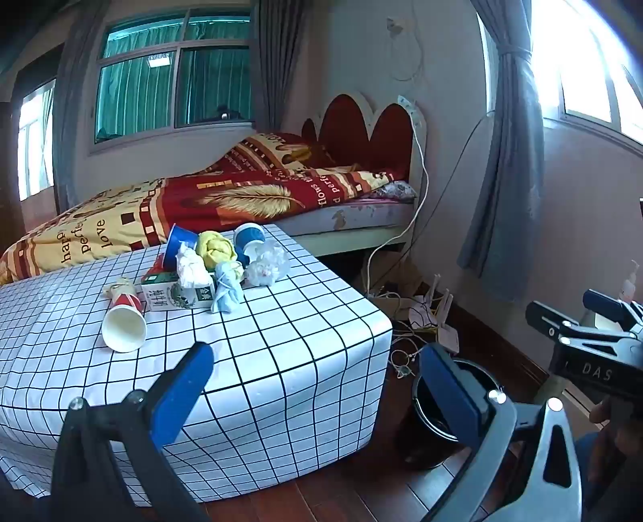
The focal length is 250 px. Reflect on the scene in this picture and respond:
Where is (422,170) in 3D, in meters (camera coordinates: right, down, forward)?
(0.529, -0.499, 1.030)

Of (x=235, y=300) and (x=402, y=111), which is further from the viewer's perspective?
(x=402, y=111)

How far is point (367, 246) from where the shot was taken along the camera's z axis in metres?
1.08

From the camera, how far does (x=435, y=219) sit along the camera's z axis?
1047 millimetres

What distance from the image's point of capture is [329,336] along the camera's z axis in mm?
317

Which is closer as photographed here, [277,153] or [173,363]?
[173,363]

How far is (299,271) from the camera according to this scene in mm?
481

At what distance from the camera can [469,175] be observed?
0.82 metres

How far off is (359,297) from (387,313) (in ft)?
2.17

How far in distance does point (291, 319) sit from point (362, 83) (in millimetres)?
1604

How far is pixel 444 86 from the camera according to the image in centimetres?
75.6

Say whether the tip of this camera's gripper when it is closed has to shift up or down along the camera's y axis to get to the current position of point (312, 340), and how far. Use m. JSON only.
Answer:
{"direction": "down", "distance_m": 0.052}

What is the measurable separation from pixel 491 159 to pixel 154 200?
1.16 meters

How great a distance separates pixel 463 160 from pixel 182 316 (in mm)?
1120

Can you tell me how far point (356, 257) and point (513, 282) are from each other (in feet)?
2.60

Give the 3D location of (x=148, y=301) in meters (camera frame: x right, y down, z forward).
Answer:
(-0.275, 0.046, 0.341)

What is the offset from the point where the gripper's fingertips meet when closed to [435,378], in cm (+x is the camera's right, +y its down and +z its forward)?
(5.6, 1.3, -3.5)

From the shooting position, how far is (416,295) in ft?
3.80

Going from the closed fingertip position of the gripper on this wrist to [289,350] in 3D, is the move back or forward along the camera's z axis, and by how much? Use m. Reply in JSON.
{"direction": "forward", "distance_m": 0.164}

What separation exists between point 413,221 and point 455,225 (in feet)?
0.78

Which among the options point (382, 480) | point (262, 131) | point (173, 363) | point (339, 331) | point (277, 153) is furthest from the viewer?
point (262, 131)

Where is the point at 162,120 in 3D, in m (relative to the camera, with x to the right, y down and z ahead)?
(-1.317, -1.338, 1.528)

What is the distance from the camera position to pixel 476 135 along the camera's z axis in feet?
2.37

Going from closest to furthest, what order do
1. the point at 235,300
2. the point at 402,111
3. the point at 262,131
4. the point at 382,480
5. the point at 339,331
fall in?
the point at 339,331 → the point at 235,300 → the point at 382,480 → the point at 402,111 → the point at 262,131

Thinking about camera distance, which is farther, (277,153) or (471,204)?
(277,153)

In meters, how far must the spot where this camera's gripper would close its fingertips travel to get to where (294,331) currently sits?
0.20

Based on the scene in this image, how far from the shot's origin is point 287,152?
1480 mm
